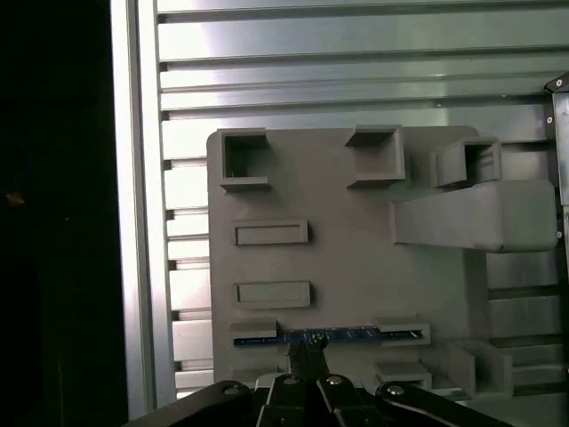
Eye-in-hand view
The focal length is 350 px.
the aluminium worktop at (356, 62) observed depth = 0.286 m
farther-by the point at (119, 334) vs the grey plastic fixture at (356, 258) = 0.782 m
the point at (152, 179) or the point at (67, 307) farther away = the point at (67, 307)
the point at (219, 300) range from camera = 0.271 m
